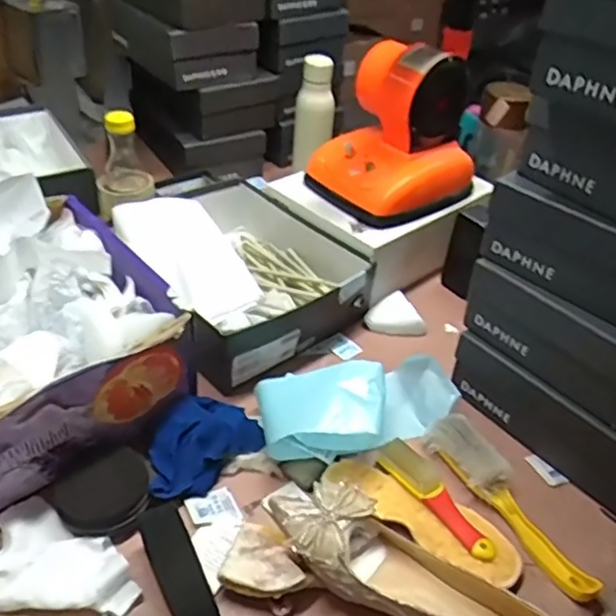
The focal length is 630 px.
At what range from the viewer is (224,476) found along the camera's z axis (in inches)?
26.66

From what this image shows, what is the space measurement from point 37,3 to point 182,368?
2.312 meters

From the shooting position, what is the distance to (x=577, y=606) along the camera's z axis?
58.3cm

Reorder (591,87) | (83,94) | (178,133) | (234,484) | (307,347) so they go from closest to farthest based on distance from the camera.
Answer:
(591,87), (234,484), (307,347), (178,133), (83,94)

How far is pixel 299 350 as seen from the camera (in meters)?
0.821

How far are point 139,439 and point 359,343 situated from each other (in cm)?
33.1

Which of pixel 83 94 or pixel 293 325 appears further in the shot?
pixel 83 94

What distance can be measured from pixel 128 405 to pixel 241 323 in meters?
0.155

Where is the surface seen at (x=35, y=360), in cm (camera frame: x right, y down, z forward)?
(-28.1, 5.4, 65.3)

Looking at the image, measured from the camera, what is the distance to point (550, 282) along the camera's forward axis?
0.649m

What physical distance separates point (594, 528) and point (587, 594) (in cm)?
9.2

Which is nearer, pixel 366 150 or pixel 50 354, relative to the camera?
pixel 50 354

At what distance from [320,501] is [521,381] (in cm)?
26.8

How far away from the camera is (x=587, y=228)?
1.969 ft

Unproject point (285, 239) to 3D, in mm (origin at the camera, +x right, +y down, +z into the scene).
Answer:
(-35, -107, 982)

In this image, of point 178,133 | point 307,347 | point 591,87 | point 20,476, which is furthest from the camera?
point 178,133

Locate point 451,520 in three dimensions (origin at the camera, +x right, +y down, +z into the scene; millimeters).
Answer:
(145, 215, 639)

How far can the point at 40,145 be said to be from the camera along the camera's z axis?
46.26 inches

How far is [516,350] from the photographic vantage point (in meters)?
0.697

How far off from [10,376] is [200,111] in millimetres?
634

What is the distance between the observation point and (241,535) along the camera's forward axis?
603 millimetres

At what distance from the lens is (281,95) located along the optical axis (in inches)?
43.94

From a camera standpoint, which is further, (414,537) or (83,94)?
(83,94)
